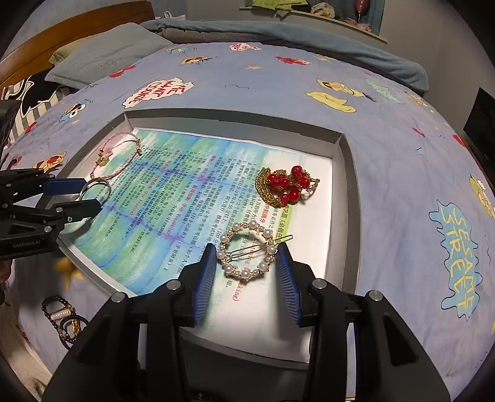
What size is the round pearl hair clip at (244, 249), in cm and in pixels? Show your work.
Physical size ≈ 3.8 cm
Edge pixels: (220, 261), (273, 237)
Size in the image = √((273 − 220)² + (261 − 237)²) = 58 px
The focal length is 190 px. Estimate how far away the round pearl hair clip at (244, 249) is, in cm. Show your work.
Distance from the camera = focal length × physical size / size in the image = 190 × 3.8 / 58 = 12.4 cm
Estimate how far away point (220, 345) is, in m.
0.083
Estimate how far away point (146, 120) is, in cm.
22.1
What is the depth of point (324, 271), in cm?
11.4
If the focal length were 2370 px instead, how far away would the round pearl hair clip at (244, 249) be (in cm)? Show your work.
Distance from the camera = focal length × physical size / size in the image = 2370 × 3.8 / 58 = 155.3 cm
